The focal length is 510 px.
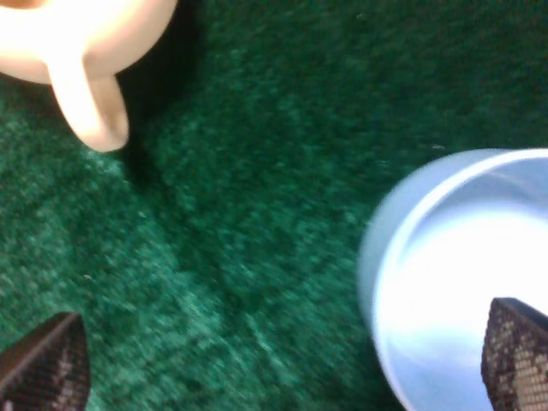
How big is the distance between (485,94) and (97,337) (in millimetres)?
202

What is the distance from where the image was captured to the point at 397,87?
224 millimetres

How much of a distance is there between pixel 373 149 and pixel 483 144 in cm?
4.9

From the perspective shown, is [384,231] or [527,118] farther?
[527,118]

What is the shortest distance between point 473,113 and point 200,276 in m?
0.140

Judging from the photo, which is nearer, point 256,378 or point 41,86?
point 41,86

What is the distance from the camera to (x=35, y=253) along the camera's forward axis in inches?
8.75

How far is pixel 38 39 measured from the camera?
156 millimetres

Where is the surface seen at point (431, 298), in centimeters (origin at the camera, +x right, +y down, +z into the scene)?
(7.4, 4.2, 24.0)

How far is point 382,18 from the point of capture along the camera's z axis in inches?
8.61

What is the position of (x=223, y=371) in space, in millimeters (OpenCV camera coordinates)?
(-23, 75, 238)

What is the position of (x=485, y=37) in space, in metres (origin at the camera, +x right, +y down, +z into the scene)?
(0.091, -0.074, 0.224)

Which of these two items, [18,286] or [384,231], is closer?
[384,231]

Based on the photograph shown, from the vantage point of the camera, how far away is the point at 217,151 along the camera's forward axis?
0.726 ft

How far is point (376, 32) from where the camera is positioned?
0.219 m

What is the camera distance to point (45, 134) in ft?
0.704

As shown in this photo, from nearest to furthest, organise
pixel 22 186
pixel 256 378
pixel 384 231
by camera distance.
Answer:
pixel 384 231
pixel 22 186
pixel 256 378

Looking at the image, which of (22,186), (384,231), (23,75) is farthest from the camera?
(22,186)

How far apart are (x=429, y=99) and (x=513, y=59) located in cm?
4.0

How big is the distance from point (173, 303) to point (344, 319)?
78 millimetres

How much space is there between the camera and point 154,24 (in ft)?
0.559

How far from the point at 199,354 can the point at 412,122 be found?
0.141m

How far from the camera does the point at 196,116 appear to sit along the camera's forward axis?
0.218 metres
